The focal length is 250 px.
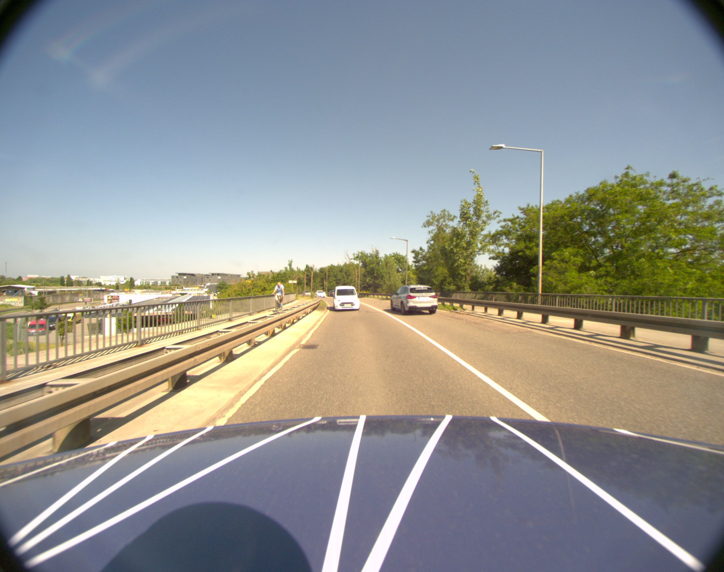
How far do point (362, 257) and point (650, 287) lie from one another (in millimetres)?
32481

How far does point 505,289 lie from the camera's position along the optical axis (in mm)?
16674

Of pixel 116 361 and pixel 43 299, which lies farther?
pixel 43 299

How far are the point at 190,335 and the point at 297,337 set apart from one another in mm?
3518

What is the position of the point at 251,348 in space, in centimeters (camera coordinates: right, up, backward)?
(-273, -146, -619)

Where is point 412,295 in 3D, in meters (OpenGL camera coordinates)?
(2.46, -0.35, -12.71)

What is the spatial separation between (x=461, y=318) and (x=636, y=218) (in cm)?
1062

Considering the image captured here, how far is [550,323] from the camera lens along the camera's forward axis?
9957 mm

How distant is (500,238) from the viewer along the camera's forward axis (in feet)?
83.0

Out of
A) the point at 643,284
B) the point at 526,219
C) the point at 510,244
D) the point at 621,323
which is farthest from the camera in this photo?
the point at 526,219

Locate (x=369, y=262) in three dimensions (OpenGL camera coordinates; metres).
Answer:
(0.96, 4.26, -41.55)

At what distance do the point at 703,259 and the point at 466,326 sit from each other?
57.2 feet

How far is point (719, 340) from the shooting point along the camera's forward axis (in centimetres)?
451

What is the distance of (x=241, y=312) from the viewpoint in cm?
1188

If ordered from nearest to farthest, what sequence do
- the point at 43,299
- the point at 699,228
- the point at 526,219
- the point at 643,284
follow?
the point at 643,284 < the point at 699,228 < the point at 526,219 < the point at 43,299

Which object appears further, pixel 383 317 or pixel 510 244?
pixel 510 244

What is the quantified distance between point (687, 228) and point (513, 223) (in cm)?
1241

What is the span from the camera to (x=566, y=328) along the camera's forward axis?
28.6ft

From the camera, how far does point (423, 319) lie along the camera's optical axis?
12.5m

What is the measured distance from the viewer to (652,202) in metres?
13.0

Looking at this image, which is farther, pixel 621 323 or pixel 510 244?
pixel 510 244

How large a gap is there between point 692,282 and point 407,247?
28.8m

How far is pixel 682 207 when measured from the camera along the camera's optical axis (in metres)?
13.5
